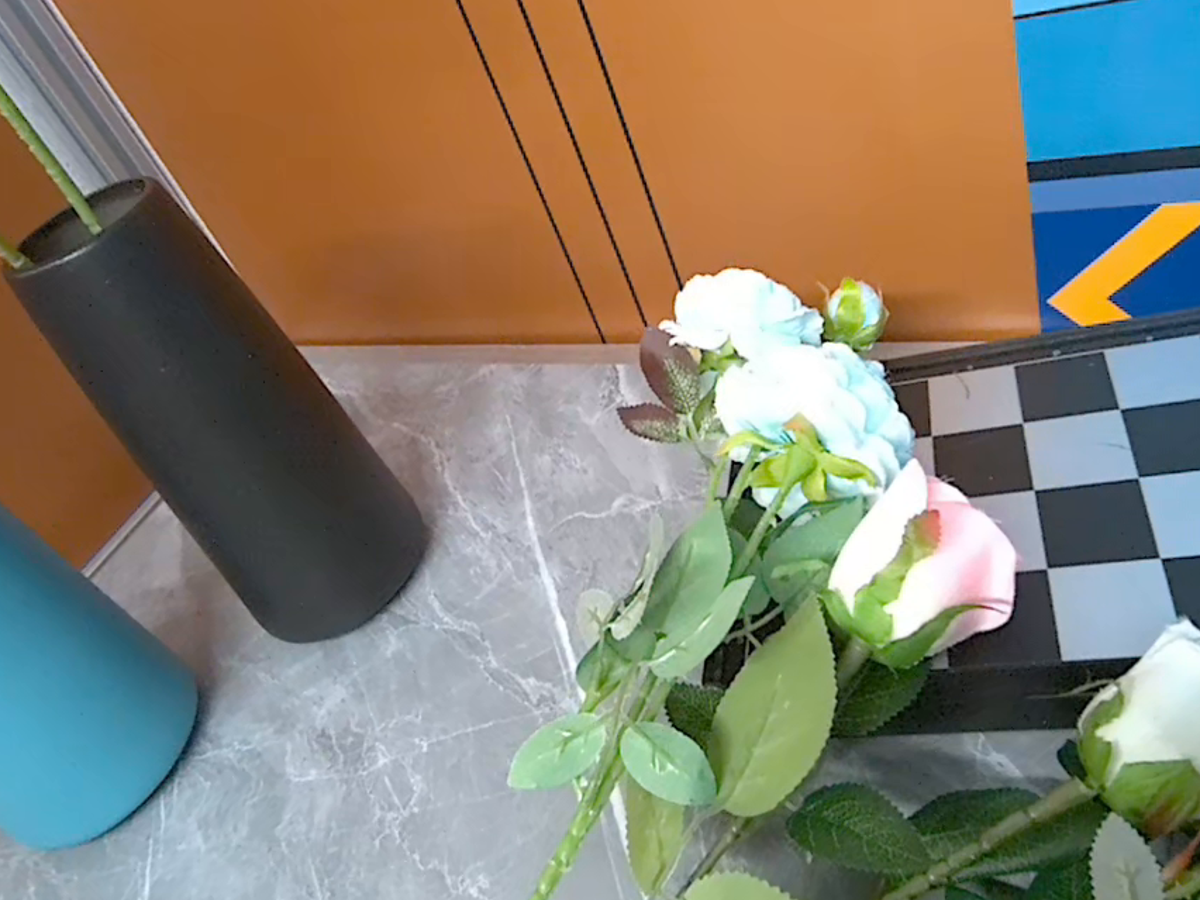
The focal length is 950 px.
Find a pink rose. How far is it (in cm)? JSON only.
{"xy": [931, 564], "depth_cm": 29.7}
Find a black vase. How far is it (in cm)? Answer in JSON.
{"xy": [207, 395], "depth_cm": 40.2}
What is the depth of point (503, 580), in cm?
47.7
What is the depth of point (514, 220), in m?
0.59
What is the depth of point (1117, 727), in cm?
27.3
